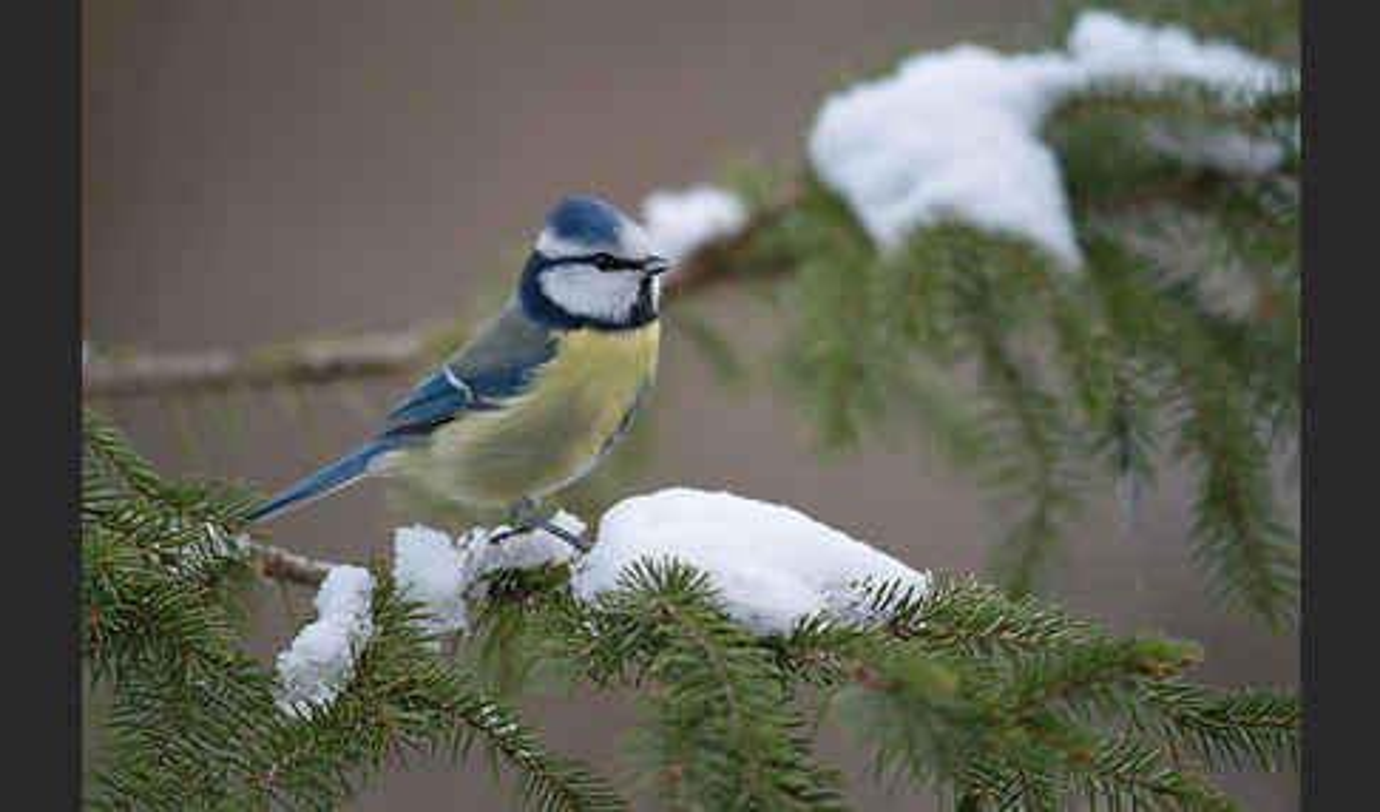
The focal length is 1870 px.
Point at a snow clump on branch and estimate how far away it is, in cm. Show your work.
Location: (998, 126)
Edge pixels: (816, 171), (1282, 69)
Size in pixels = sqrt((1282 - 816)^2 + (171 - 69)^2) = 477 px
Actual size: about 12.5 cm
Distance from the camera = focal length * actual size / size in pixels = 1870 * 12.5 / 477 = 49.0 cm
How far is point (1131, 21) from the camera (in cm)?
50.8
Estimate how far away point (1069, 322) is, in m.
0.44
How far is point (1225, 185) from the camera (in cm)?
49.6
